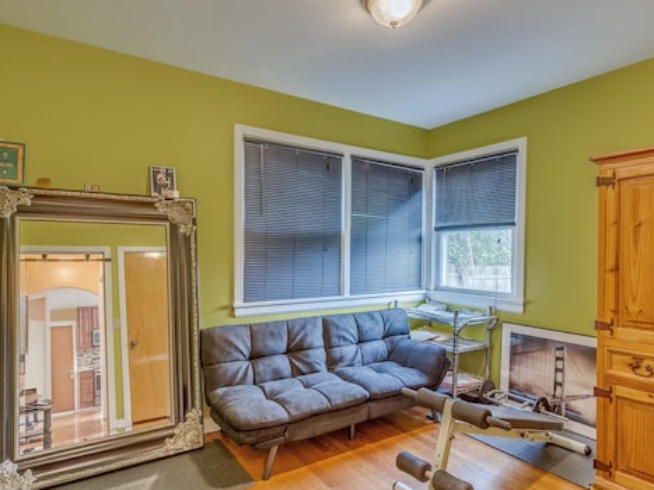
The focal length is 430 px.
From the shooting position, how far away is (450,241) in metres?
4.43

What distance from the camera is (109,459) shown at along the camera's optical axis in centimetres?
273

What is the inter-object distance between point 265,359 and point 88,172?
179 cm

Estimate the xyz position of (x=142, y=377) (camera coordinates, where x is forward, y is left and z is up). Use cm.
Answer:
(294, 125, -91)

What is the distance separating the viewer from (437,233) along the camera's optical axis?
452 cm

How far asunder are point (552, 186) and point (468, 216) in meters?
0.87

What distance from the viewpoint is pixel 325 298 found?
12.8 feet

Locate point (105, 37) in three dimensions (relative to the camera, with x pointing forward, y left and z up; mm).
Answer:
(2837, 1390, 1306)

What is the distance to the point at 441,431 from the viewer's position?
2.42m

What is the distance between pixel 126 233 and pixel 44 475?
60.2 inches

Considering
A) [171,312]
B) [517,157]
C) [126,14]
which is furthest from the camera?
[517,157]

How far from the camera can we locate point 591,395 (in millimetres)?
3122

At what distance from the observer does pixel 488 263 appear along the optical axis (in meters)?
3.99

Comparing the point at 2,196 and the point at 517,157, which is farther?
the point at 517,157

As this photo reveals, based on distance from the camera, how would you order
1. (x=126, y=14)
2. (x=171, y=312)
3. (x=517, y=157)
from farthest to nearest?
(x=517, y=157) → (x=171, y=312) → (x=126, y=14)

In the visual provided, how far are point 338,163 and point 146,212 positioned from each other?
1770 millimetres

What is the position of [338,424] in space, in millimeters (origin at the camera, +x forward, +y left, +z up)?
(2909, -80, -1250)

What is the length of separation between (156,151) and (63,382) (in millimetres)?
1643

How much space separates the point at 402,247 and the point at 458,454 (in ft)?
6.99

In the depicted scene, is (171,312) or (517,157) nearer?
(171,312)

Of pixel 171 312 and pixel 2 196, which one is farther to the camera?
pixel 171 312

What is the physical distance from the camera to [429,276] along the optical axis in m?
4.57

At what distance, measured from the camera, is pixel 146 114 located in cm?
314
